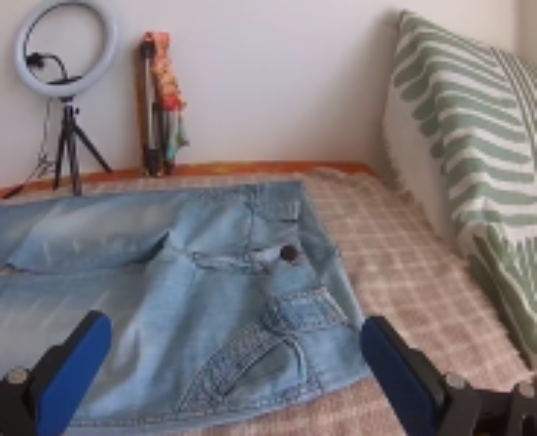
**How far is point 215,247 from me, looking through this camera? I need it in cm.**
38.7 cm

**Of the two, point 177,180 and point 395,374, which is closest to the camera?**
point 395,374

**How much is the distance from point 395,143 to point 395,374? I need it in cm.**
62.2 cm

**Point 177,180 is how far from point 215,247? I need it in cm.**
27.8 cm

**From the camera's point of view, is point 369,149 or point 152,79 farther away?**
point 369,149

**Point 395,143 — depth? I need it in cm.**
61.0 cm

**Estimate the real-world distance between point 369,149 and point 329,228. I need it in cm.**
36.8 cm

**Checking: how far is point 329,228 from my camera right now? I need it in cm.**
48.8 cm

